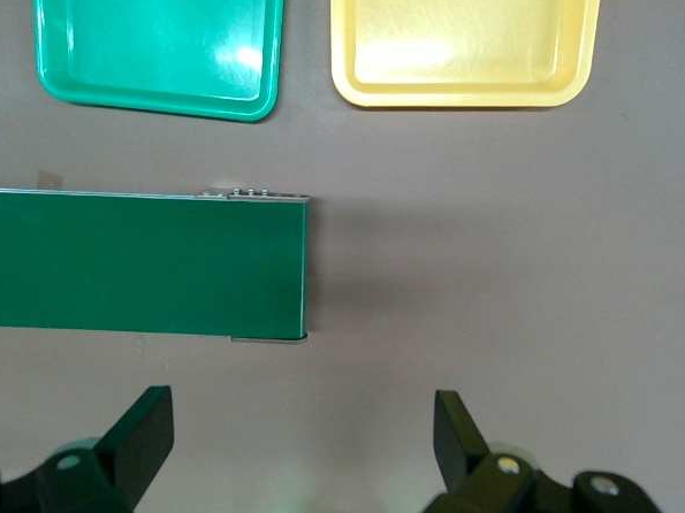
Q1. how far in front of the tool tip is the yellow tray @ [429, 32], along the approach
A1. ~33.4 centimeters

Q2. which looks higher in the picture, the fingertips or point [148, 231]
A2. Point [148, 231]

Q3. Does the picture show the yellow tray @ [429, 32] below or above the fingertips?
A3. Above

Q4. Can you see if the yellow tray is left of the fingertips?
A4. No

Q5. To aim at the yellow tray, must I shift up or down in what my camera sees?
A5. Up

